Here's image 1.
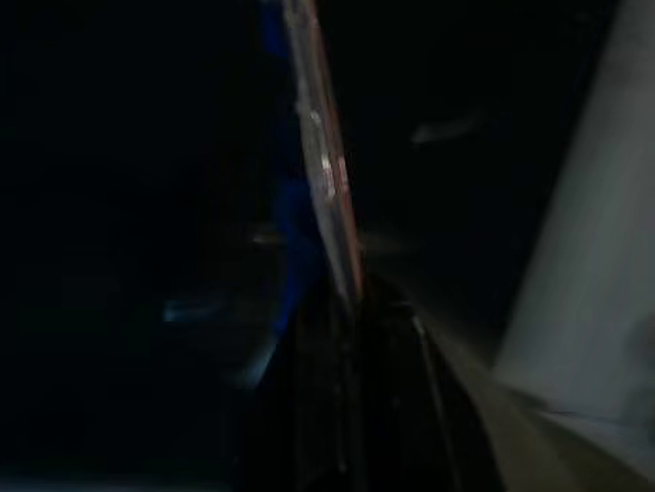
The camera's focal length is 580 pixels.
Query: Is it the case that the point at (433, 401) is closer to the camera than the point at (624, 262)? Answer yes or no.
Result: Yes.
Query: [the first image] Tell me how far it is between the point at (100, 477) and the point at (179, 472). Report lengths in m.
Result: 0.109
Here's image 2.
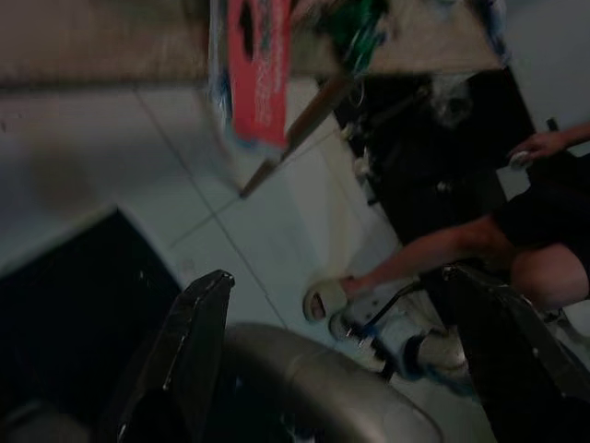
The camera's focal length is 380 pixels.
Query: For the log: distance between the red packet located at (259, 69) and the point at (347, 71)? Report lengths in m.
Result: 0.099
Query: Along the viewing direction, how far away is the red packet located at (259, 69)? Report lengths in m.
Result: 0.207
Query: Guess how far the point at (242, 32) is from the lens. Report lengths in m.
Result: 0.197
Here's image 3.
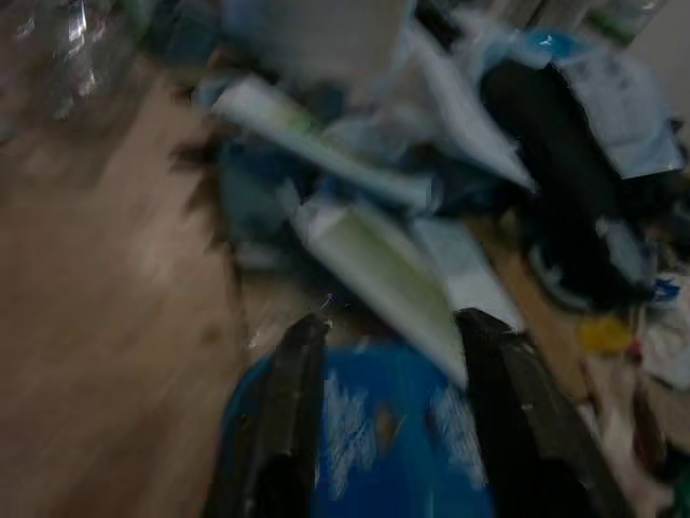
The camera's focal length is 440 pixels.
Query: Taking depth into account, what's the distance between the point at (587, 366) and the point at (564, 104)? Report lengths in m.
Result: 0.205
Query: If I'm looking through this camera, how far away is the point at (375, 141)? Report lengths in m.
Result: 0.267
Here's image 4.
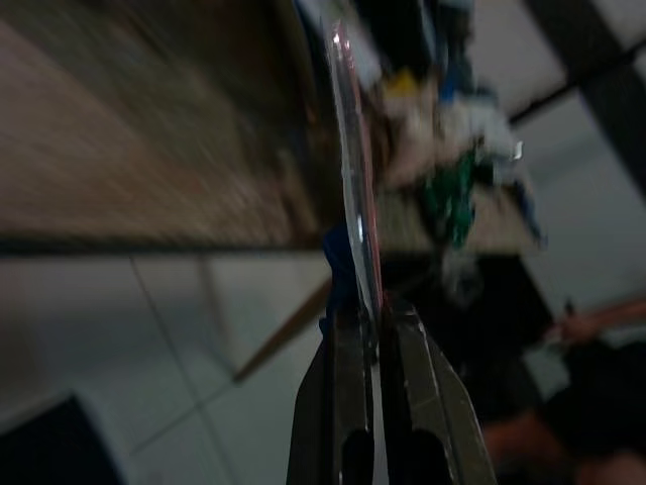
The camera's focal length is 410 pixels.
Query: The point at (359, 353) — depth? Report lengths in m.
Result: 0.082
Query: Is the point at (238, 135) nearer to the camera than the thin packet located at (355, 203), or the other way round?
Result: thin packet located at (355, 203)
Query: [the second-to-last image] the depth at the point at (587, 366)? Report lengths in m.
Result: 0.294
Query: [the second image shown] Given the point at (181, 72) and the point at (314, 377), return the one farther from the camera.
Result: point at (314, 377)
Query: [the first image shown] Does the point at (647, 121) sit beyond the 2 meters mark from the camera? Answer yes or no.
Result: No.
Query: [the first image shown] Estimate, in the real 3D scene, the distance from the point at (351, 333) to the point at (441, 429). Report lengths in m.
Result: 0.019
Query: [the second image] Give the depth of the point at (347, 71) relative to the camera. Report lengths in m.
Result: 0.282
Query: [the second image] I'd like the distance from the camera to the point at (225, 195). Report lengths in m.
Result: 1.120
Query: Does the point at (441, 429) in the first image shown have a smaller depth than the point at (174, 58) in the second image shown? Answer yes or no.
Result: Yes.
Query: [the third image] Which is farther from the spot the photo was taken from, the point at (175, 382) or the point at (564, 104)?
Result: point at (564, 104)
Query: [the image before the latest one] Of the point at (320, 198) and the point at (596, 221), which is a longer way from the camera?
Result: point at (596, 221)
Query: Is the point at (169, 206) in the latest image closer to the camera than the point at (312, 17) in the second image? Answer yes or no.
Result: Yes.
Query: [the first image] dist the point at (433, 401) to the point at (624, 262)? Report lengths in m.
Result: 1.019
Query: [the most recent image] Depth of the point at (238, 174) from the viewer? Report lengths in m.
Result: 0.140
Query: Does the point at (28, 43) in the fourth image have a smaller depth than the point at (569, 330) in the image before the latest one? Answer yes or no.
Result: Yes.
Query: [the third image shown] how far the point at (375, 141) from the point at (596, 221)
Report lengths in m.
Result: 0.167
